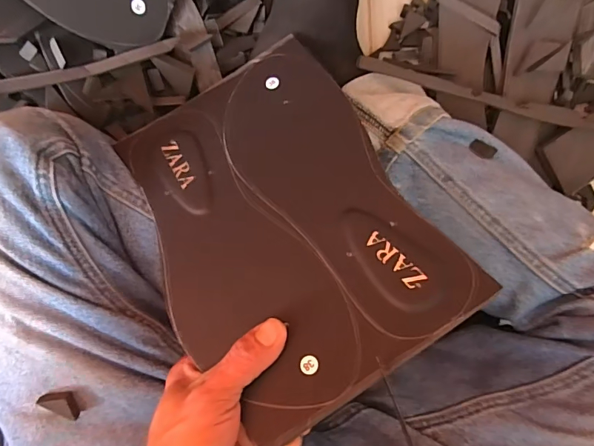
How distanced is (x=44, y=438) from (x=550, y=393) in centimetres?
37.1

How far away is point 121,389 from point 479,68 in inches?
16.39

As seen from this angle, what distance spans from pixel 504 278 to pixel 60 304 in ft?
1.114

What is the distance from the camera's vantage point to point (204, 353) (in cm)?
26.2

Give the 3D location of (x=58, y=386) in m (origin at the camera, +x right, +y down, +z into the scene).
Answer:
(-0.168, 0.115, 0.301)

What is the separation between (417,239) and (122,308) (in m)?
0.210

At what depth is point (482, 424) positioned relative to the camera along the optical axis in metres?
0.333

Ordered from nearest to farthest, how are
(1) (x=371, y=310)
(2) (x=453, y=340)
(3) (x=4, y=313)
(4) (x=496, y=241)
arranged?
(1) (x=371, y=310) → (3) (x=4, y=313) → (4) (x=496, y=241) → (2) (x=453, y=340)

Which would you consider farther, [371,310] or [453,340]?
[453,340]

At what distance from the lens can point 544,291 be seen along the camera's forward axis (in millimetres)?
341

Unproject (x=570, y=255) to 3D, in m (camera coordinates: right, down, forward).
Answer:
(0.210, 0.025, 0.335)

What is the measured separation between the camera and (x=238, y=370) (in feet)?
0.786

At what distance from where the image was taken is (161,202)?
31.4cm

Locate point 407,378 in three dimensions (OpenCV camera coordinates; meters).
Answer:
(0.098, 0.138, 0.384)

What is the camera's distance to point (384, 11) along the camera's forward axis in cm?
43.5

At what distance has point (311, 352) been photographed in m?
0.254

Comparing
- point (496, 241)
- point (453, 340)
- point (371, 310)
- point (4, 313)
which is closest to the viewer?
point (371, 310)

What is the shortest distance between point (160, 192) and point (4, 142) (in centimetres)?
10.3

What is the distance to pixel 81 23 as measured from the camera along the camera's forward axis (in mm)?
342

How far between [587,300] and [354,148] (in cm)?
20.9

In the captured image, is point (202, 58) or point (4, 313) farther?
point (202, 58)

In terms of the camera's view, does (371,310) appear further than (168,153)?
No

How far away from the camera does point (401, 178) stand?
0.377 metres
